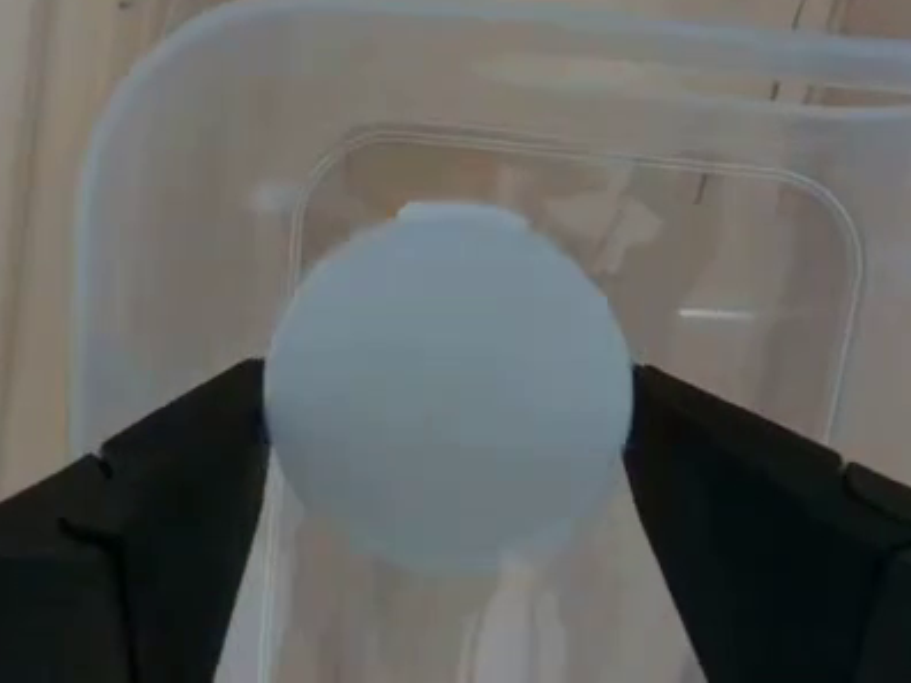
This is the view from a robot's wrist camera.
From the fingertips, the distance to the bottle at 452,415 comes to 0.8 in.
